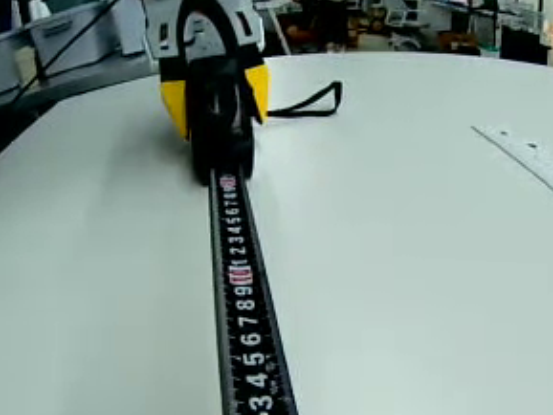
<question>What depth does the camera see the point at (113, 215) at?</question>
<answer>about 27.0 centimetres</answer>
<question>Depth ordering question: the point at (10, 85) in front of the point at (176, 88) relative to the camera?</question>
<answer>no</answer>
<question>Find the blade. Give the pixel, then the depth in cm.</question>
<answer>(245, 324), 15.9 centimetres</answer>
